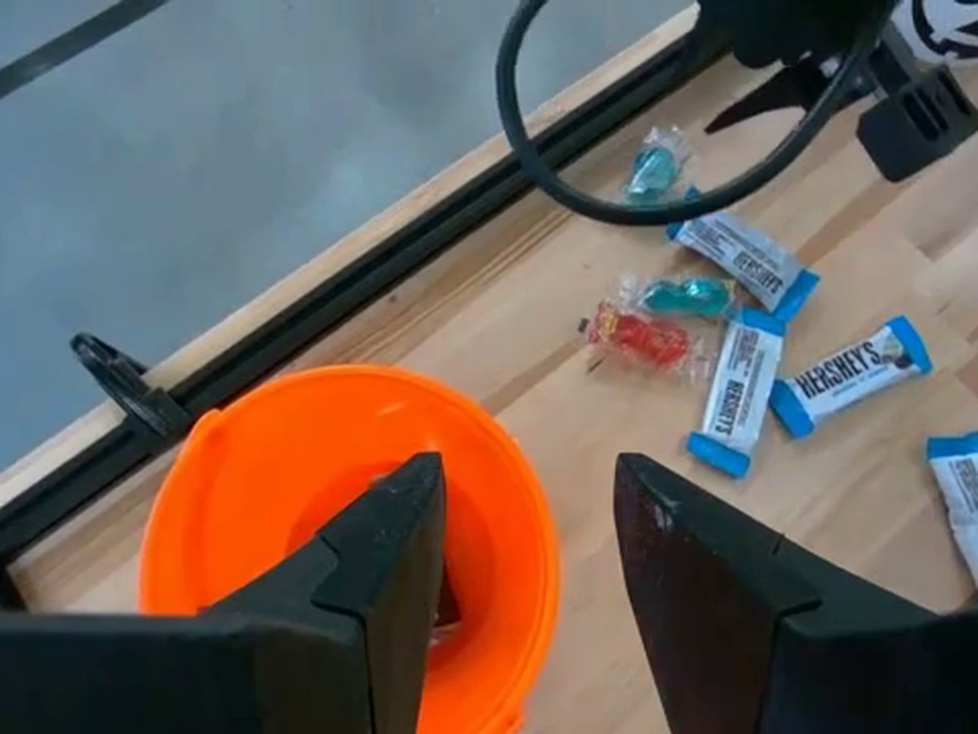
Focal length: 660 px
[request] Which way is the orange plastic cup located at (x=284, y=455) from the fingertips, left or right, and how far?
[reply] About 8.9 centimetres to the left.
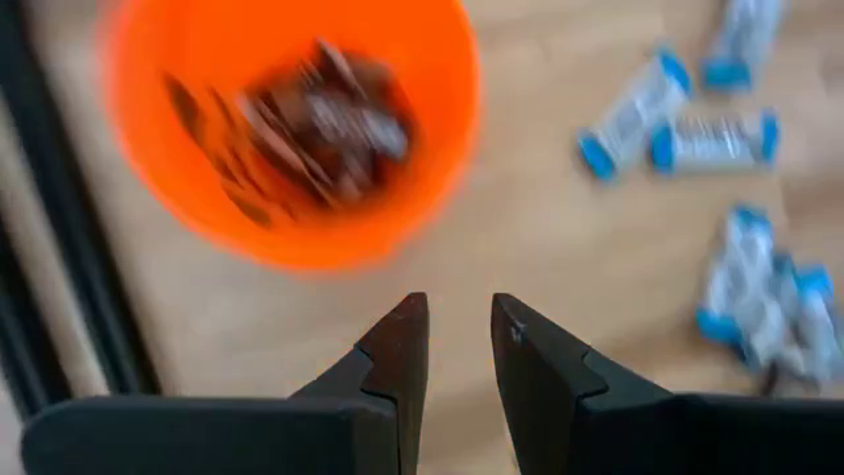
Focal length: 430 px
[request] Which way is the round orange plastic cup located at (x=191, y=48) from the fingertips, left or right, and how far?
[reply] About 12.1 centimetres to the left.
